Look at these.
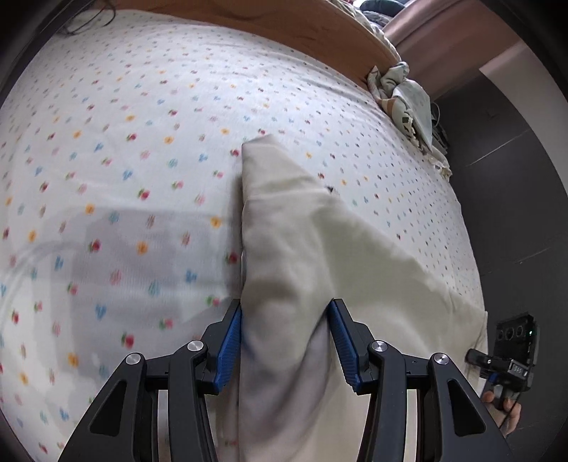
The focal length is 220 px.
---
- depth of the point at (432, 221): 31.3 cm.
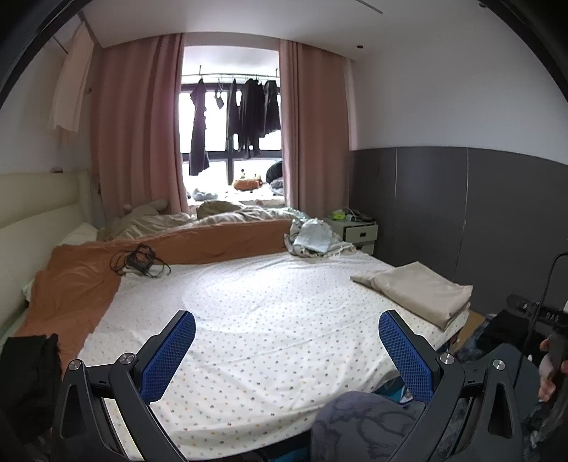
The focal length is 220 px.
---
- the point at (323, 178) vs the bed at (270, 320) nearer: The bed at (270, 320).
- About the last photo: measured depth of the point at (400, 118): 152.5 cm.
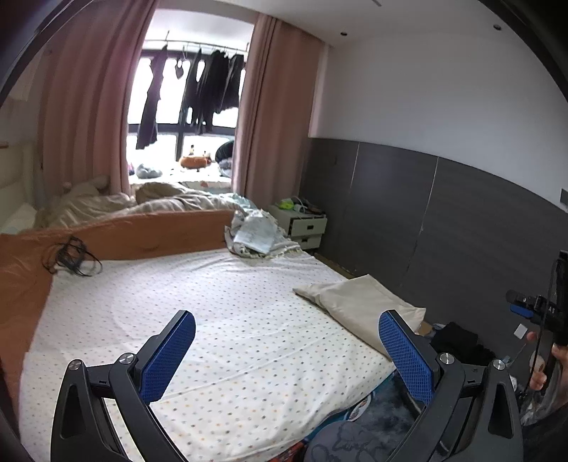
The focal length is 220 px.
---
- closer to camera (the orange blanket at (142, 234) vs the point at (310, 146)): The orange blanket at (142, 234).
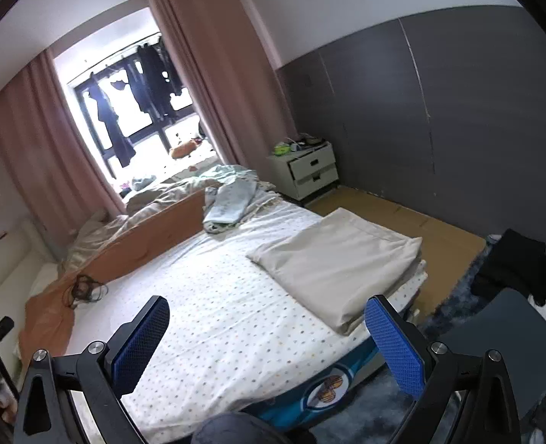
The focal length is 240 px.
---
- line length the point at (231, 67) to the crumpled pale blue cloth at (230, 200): 127.1 cm.
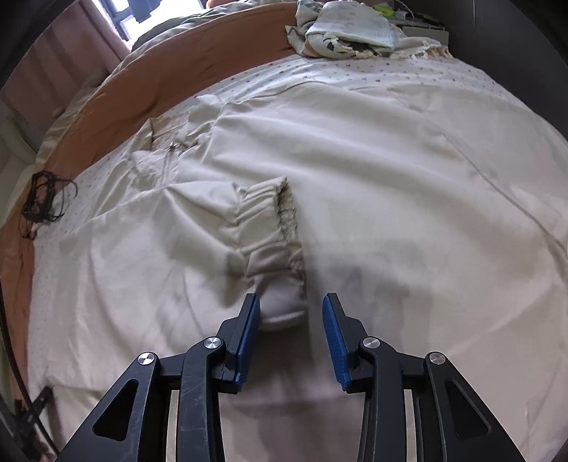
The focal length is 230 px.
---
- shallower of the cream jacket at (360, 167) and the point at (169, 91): The cream jacket at (360, 167).
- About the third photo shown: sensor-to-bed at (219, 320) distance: 62.0 cm.
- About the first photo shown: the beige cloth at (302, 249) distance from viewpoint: 11.8 cm.
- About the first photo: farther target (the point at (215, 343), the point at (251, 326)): The point at (251, 326).
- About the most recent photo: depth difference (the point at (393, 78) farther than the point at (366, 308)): 13.2 cm.
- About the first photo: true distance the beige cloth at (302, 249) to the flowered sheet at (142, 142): 13.5 cm.
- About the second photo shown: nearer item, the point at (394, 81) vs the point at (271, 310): The point at (271, 310).
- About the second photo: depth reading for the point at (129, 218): 133.6 cm.
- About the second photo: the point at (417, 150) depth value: 145.0 cm.
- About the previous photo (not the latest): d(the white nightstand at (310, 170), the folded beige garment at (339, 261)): 129.2 cm.
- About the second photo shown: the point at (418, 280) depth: 75.8 cm.
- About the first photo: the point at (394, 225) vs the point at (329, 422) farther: The point at (394, 225).
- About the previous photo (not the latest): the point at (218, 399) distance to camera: 38.6 cm.
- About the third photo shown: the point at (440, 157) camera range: 112.9 cm.
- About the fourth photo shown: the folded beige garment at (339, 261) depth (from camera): 57.9 cm.
